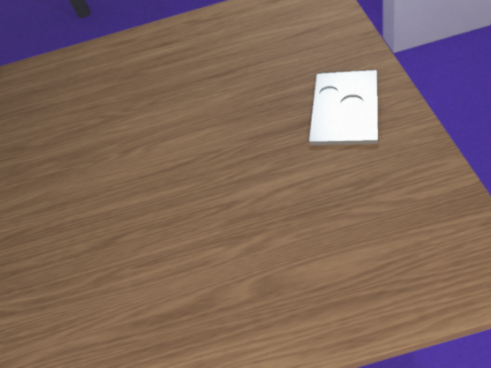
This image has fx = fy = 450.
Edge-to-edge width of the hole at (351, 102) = 2.1 in
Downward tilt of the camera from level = 50 degrees
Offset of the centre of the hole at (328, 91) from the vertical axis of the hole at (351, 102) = 2.5 in
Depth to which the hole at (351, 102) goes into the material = 0.3 in
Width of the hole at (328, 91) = 1.7 in
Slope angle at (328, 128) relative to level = 0 degrees
